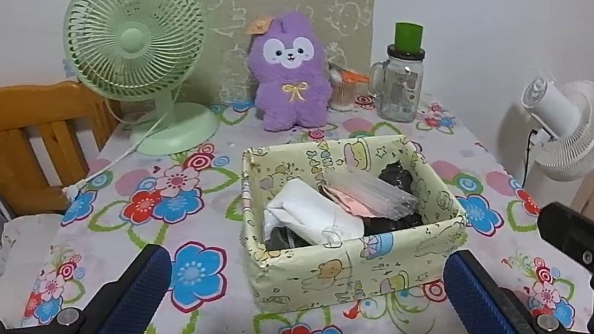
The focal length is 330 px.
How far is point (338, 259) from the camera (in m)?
0.24
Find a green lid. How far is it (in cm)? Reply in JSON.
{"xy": [407, 34], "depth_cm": 53.4}
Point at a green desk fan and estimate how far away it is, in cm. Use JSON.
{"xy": [136, 20], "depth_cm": 36.1}
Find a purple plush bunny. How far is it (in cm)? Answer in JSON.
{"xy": [285, 58], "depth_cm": 55.6}
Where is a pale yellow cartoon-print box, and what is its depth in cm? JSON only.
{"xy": [317, 275], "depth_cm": 24.7}
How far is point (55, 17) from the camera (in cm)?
49.8
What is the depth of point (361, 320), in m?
0.28
